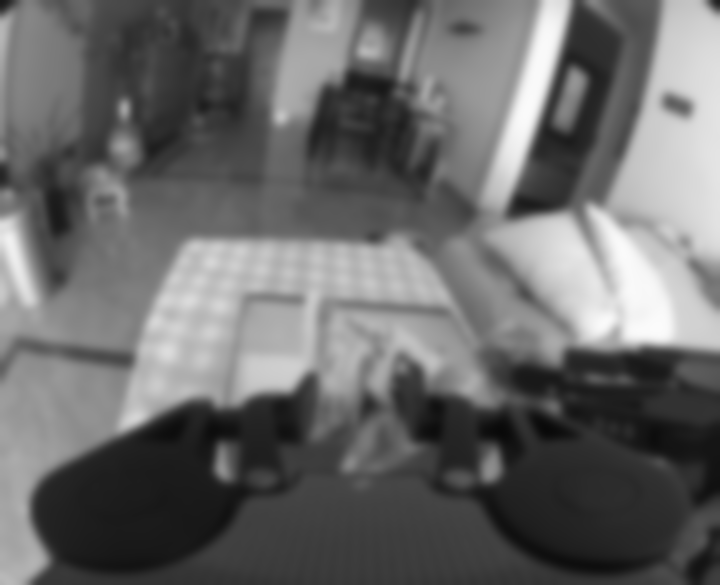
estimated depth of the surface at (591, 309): 0.7 m.
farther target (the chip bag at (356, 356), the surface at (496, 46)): The surface at (496, 46).
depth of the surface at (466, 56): 2.4 m.
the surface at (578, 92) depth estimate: 3.4 m.
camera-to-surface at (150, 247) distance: 1.3 m.
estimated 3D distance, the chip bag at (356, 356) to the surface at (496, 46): 2.9 m.
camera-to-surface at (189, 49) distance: 2.2 m.
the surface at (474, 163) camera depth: 2.4 m.
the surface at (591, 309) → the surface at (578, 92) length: 4.8 m.
